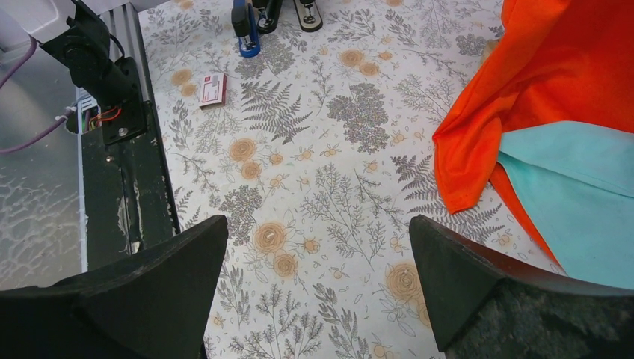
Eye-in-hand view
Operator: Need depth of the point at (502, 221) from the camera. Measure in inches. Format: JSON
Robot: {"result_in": 14.8}
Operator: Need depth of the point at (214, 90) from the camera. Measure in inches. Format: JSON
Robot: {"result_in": 20.8}
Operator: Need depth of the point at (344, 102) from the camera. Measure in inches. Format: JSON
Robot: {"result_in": 19.5}
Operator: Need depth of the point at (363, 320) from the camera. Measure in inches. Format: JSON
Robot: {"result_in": 13.7}
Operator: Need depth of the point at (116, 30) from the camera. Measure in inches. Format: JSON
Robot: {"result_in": 26.5}
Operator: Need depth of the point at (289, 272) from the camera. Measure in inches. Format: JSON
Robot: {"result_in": 15.1}
